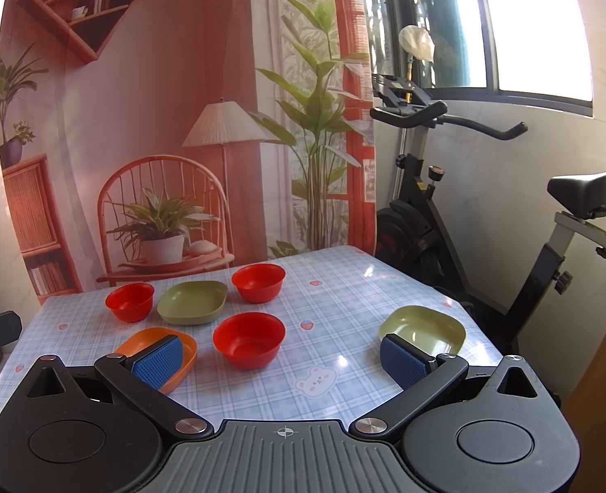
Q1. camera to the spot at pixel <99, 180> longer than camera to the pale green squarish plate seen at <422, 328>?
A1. Yes

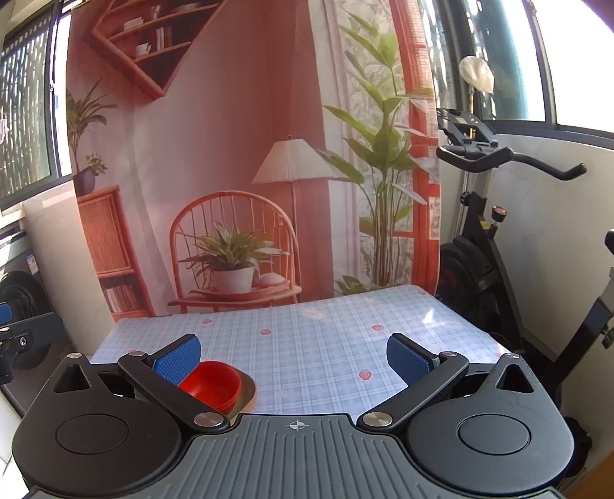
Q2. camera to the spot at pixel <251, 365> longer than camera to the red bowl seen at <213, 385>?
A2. Yes

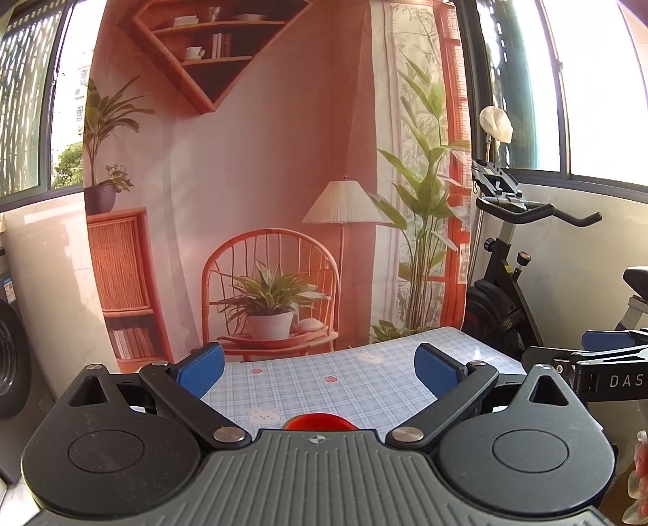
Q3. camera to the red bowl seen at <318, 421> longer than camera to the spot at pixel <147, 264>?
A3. No

